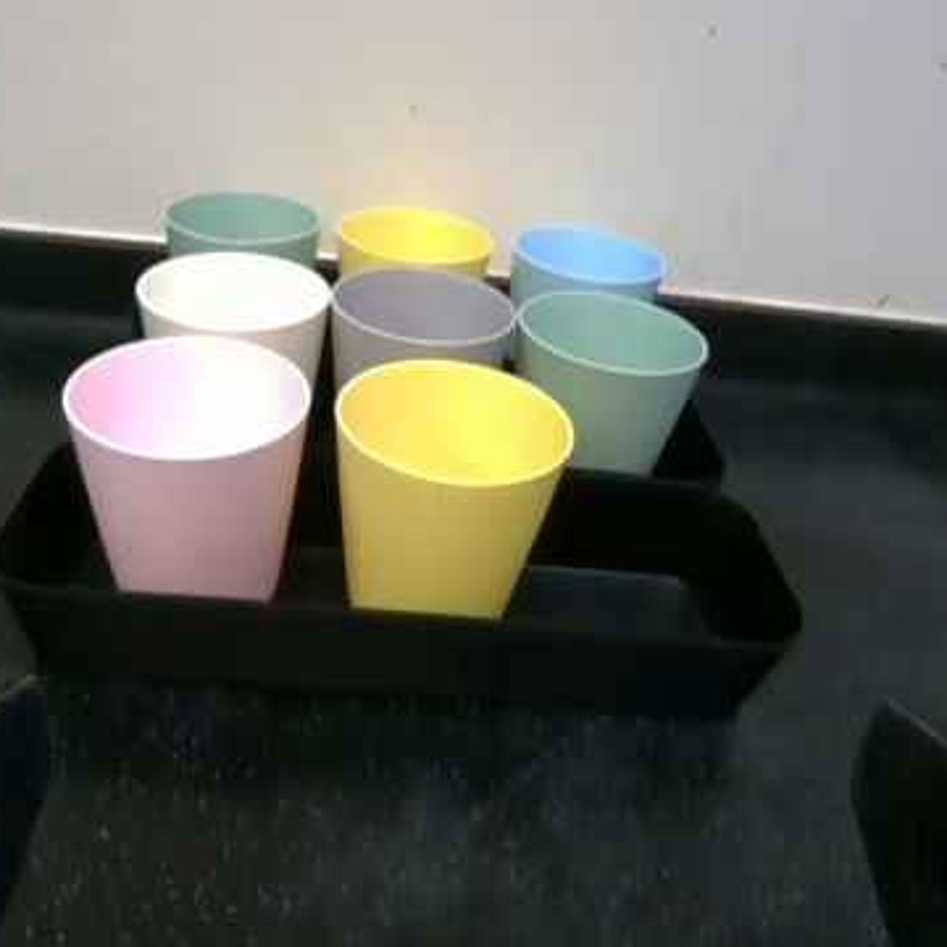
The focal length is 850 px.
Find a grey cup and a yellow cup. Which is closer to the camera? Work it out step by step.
Grey cup: at (411, 314), depth ≈ 37.3 cm
Yellow cup: at (453, 430), depth ≈ 31.1 cm
Compare the depths: 31.1 < 37.3
Closer to the camera: yellow cup
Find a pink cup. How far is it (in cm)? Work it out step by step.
Position in the image: (190, 403)
Opposite edges: (173, 593), (190, 339)
Size in pixels = √((190 - 173)² + (593 - 339)²) = 255 px
Real size ≈ 8.7 cm
Distance = focal length × real size / size in pixels = 850 × 8.7 / 255 = 29.0 cm
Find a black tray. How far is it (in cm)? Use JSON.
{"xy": [645, 574], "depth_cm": 35.6}
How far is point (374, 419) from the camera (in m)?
0.298
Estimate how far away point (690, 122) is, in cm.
49.3
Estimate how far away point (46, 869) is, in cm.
22.6
